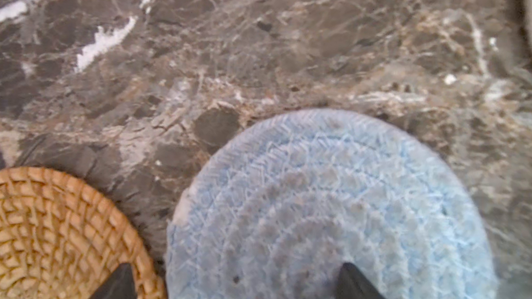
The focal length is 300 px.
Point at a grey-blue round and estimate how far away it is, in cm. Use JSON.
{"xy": [322, 190], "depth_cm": 9.7}
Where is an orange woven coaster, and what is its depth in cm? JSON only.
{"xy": [29, 238], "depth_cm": 11.3}
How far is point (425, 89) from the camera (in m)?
0.10
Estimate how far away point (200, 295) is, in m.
0.10
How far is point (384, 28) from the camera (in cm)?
9.8
